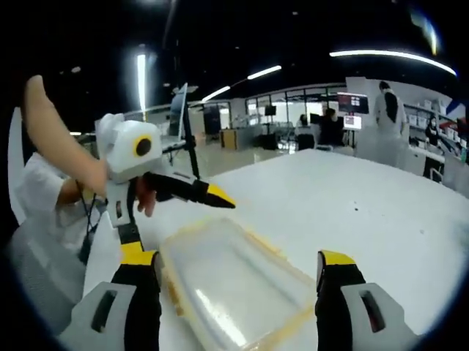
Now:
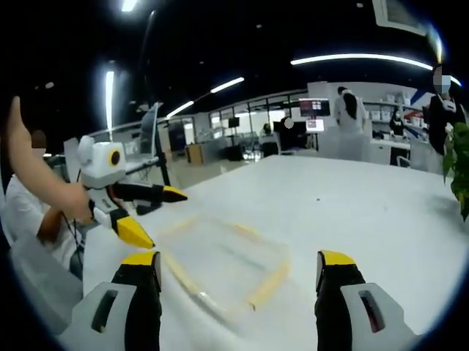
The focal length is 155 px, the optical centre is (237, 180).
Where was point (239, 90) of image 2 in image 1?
[276, 78]
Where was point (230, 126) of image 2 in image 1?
[266, 114]
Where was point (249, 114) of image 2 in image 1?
[286, 103]
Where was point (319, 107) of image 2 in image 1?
[357, 103]
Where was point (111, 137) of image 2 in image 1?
[145, 118]
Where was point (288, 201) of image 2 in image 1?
[321, 205]
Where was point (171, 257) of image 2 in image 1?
[180, 255]
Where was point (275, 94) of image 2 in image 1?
[313, 86]
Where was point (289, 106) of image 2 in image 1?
[327, 99]
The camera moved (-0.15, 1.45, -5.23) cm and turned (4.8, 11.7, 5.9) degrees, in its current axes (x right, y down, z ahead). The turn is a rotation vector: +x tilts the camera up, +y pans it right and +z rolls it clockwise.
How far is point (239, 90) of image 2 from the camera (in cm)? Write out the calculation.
Match in image 1: (276, 78)
Lens distortion: too large to triangulate
Depth by eye ≈ 506.1 cm
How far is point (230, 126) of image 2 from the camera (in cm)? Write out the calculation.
Match in image 1: (266, 114)
Lens distortion: too large to triangulate
Depth by eye ≈ 481.0 cm
